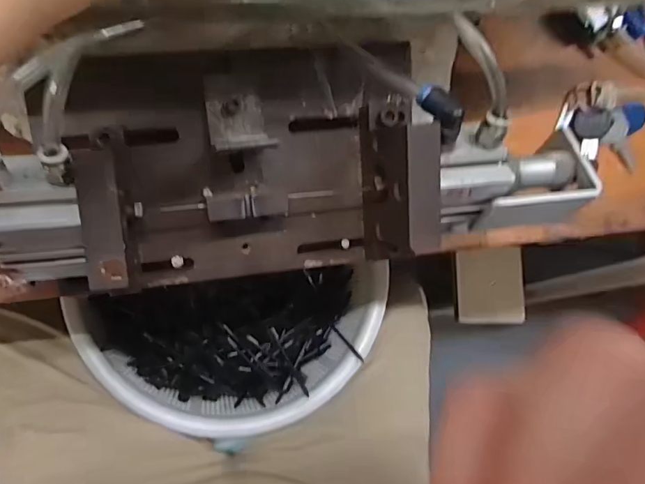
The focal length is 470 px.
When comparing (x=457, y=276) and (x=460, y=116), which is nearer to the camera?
(x=460, y=116)

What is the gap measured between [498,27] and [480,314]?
0.677 meters

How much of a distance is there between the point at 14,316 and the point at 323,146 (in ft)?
1.191

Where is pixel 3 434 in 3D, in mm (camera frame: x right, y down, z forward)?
(-301, 182, 405)

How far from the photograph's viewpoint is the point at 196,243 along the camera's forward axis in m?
0.311

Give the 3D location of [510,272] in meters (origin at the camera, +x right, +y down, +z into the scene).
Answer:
(0.375, 0.063, 0.996)

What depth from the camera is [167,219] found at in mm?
304

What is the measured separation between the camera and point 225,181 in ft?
1.001

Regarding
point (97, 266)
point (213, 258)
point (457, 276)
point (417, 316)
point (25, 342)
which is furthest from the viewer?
point (457, 276)

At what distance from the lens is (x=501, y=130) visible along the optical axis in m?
0.287

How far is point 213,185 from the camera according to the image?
302mm

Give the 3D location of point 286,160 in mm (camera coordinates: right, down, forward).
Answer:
(-25, -55, 316)

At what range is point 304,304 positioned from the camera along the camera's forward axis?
0.538 metres

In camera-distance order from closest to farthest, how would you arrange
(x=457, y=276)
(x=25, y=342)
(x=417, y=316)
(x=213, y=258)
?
1. (x=213, y=258)
2. (x=25, y=342)
3. (x=417, y=316)
4. (x=457, y=276)

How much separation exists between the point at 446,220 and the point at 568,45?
0.242 m

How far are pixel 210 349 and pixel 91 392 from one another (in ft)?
0.415

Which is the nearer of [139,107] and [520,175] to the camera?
[139,107]

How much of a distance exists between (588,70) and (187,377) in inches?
19.14

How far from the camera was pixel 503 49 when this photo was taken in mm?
426

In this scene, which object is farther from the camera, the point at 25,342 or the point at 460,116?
the point at 25,342

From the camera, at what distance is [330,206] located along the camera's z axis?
0.328 metres

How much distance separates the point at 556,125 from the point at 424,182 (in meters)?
0.219

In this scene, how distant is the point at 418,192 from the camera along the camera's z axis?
0.269m
